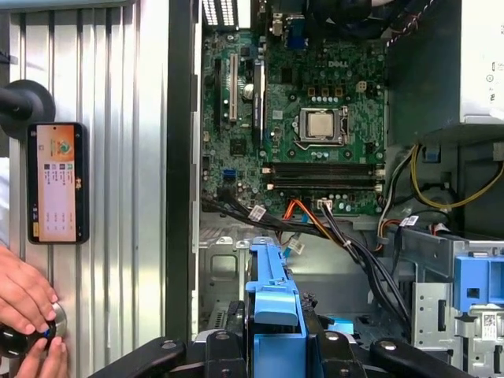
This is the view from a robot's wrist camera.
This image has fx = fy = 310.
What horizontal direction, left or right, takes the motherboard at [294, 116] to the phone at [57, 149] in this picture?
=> Left.
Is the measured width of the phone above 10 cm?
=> No.
